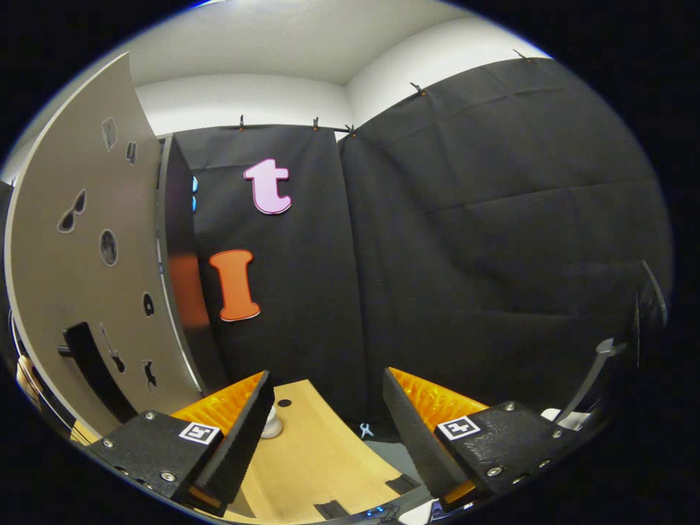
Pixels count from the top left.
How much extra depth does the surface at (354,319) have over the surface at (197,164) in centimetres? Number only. 19.1
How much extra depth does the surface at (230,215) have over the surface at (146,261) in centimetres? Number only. 25.1
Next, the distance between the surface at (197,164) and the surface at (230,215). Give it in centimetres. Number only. 14.5
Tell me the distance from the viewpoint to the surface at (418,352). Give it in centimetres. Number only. 42.2
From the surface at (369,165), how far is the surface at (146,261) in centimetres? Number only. 47.9
